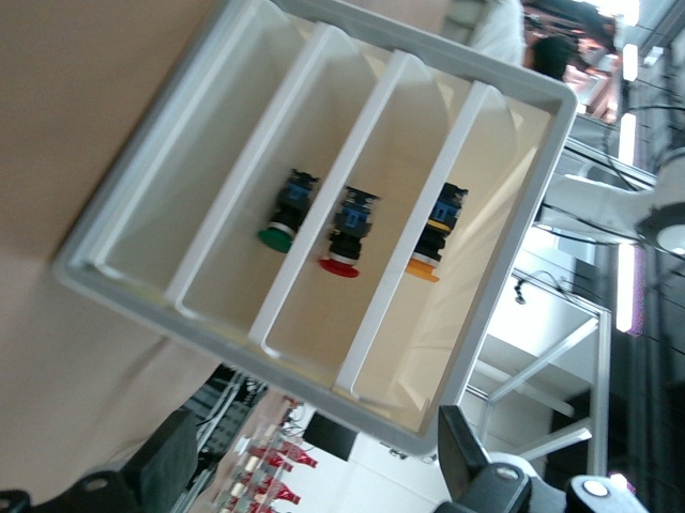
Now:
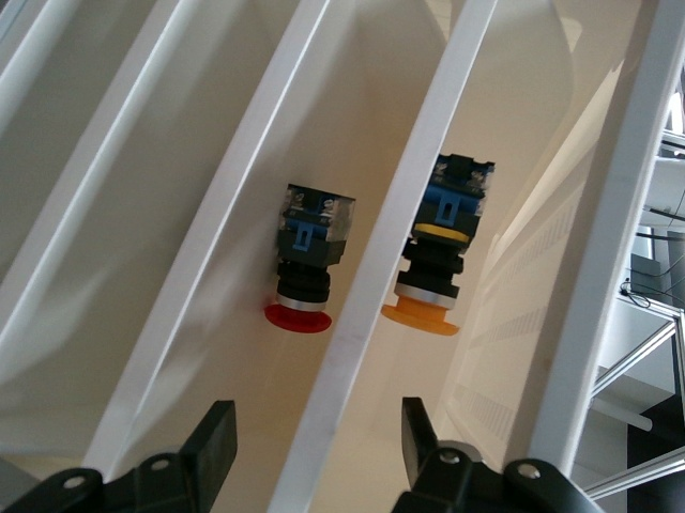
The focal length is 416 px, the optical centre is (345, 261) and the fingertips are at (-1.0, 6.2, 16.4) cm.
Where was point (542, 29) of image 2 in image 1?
[501, 118]
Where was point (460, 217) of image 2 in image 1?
[447, 217]
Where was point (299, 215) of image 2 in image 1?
[351, 205]
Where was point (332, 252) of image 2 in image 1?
[365, 230]
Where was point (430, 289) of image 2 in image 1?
[426, 255]
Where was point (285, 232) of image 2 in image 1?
[340, 214]
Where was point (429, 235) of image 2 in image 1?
[430, 226]
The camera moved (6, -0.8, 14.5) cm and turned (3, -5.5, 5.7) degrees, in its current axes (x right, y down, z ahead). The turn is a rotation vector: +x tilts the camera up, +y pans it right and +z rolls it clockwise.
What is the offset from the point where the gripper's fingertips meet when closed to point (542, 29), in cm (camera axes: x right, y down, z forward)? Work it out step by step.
Same point in image 1: (501, 118)
Lens distortion: small
Corrected for the turn = (501, 118) rotated by (-3, 5.5, -5.7) degrees = (531, 120)
Disparity in y = 120 - 29 = 91 px
Pixels from centre = 120 - 261 = -141 px
Depth = (focal length * move down - pixels from centre * move ahead) / disparity = (416 * (-0.8) - (-141) * 14.5) / 91 = (-332.8 - (-2044.5)) / 91 = 1711.7 / 91 = 18.8 cm
Right of the camera ≈ 9.0 cm
Down from the camera ≈ -10.6 cm
From the fingertips = (right, down, depth) - fingertips = (9.0, -10.6, 18.8) - (-1.0, 6.2, 16.4) = (10.0, -16.8, 2.4) cm
Between the fingers? no
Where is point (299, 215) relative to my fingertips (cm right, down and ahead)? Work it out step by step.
Same point in image 1: (351, 205)
Lens distortion: small
Corrected for the turn = (351, 205) rotated by (-3, 5.5, -5.7) degrees = (386, 224)
Disparity in x = 386 - 299 = 87 px
Pixels from centre = 386 - 345 = 41 px
Depth = (focal length * move right - pixels from centre * move ahead) / disparity = (416 * 6 - 41 * 14.5) / 87 = (2496 - 594.5) / 87 = 1901.5 / 87 = 21.9 cm
Right of the camera = (x - centre x) * depth / focal length = (299 - 345) * 21.9 / 416 = -2.4 cm
Down from the camera = (y - centre y) * depth / focal length = (215 - 261) * 21.9 / 416 = -2.4 cm
From the fingertips = (right, down, depth) - fingertips = (-2.4, -2.4, 21.9) - (-1.0, 6.2, 16.4) = (-1.4, -8.6, 5.5) cm
Between the fingers? no
